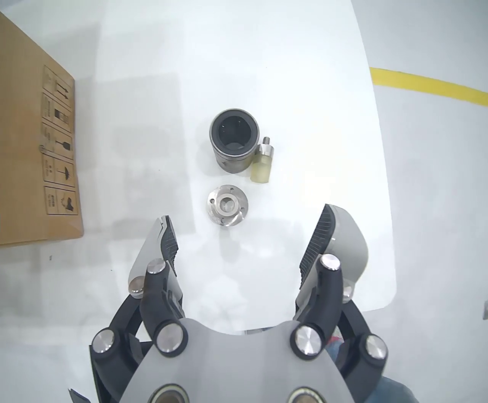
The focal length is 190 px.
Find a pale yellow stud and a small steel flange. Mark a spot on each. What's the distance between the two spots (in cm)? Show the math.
Pale yellow stud: pixel (262, 164), depth ≈ 24.2 cm
Small steel flange: pixel (227, 205), depth ≈ 24.3 cm
Gap in the image plane ≈ 7.0 cm
Depth gap = 24.3 − 24.2 = 0.1 cm
Distance = √(gap in the image plane² + depth gap²) = √(7.0² + 0.1²) = 7.0 cm
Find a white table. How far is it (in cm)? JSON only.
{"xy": [289, 76], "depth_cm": 27.0}
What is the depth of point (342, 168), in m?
0.269
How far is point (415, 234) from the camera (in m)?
0.864
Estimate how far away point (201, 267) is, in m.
0.254
